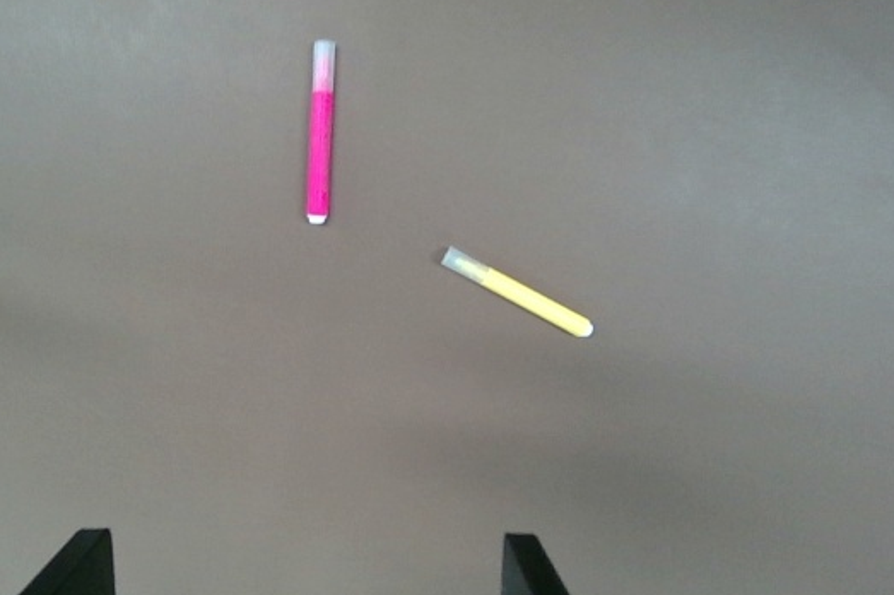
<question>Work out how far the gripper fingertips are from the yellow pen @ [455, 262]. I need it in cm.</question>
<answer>Approximately 37.9 centimetres</answer>
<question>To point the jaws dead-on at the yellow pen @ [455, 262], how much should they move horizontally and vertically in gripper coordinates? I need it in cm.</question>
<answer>8.9 centimetres to the right, 5.4 centimetres up</answer>
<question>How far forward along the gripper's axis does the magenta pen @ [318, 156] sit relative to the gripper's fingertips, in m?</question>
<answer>Approximately 0.355 metres</answer>
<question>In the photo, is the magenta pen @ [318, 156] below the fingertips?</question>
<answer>No</answer>
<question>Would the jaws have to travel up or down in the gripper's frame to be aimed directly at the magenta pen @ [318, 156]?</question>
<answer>Up</answer>
